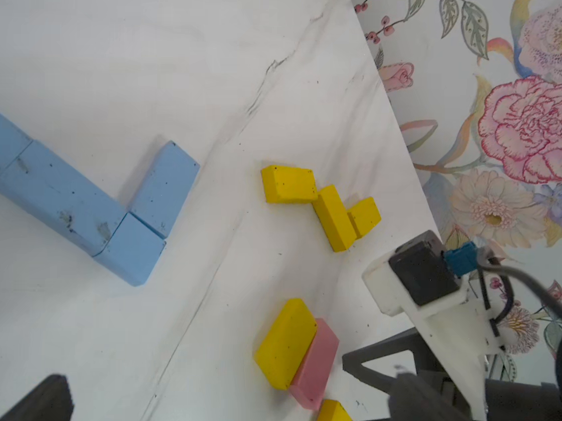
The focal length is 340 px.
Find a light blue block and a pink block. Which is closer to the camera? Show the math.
Light blue block: at (49, 188), depth: about 17.5 cm
Pink block: at (308, 385), depth: about 25.8 cm
Compare the depths: 17.5 < 25.8
Closer: light blue block
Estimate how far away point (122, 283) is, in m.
0.20
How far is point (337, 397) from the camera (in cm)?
29.6
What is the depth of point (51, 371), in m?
0.17
